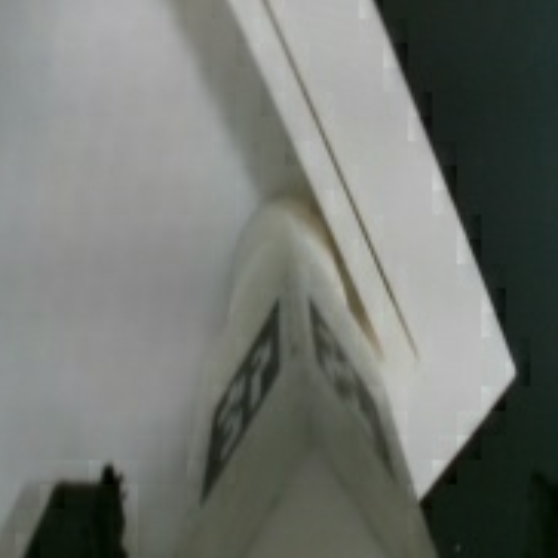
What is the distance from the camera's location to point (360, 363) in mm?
109

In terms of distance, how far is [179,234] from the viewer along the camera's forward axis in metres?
0.154

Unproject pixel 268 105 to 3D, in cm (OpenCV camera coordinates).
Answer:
(-0.3, -3.0, 14.9)

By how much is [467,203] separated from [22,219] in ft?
0.465

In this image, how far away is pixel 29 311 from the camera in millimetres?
156

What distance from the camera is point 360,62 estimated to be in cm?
12.3

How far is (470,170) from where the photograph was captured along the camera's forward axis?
6.22 inches

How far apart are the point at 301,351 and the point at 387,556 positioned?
0.023 meters

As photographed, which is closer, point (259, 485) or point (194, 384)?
point (259, 485)

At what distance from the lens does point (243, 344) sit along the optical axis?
0.335ft

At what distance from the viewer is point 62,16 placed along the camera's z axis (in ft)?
0.469

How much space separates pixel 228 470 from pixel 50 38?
0.340ft

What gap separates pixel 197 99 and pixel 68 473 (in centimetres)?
8.3

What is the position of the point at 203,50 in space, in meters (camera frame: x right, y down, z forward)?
(-0.023, -0.039, 0.146)

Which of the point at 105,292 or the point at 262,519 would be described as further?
the point at 105,292

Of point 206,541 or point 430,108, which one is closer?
point 206,541

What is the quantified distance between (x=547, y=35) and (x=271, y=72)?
0.093m

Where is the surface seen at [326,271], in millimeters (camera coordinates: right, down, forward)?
(13, -1, 128)

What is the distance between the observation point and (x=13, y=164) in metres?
0.149

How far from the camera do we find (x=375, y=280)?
13.2 cm

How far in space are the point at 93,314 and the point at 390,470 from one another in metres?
0.107
